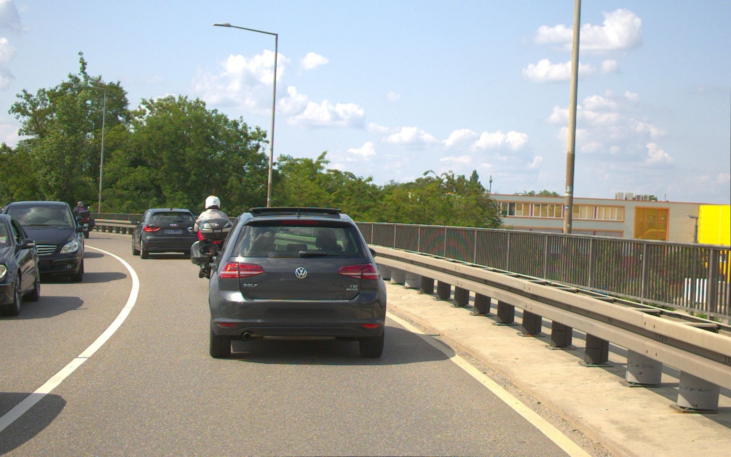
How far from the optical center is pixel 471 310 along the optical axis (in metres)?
18.1

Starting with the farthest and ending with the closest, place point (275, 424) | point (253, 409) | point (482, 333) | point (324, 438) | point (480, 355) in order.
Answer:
point (482, 333), point (480, 355), point (253, 409), point (275, 424), point (324, 438)

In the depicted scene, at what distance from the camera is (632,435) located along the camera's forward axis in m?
8.44

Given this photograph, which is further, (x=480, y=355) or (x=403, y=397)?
(x=480, y=355)

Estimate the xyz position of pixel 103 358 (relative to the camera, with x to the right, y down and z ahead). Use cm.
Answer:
(-259, 134, 1301)

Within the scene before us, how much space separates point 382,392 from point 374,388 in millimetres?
163

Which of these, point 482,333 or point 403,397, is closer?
point 403,397

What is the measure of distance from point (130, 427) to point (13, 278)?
865 centimetres

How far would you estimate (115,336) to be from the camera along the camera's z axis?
15.2 metres

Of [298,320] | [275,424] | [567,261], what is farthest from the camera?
[567,261]

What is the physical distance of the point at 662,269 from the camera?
1851cm

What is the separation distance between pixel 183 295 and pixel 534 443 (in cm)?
1407

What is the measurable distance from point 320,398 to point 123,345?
4323 mm

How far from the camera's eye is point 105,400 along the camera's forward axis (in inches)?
408

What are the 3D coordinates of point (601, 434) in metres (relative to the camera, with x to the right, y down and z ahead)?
(1.58, 1.38, 8.62)

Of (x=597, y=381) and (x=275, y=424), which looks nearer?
(x=275, y=424)

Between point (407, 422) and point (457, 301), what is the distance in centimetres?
1013

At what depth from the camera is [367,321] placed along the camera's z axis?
11.8 metres

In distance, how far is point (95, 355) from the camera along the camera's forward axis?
1329 centimetres

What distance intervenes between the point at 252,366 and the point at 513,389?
2.71 m

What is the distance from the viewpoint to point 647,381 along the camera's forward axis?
405 inches

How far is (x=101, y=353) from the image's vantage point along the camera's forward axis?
44.3 ft

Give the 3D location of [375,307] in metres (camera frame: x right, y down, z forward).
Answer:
(0.11, 0.76, 11.85)
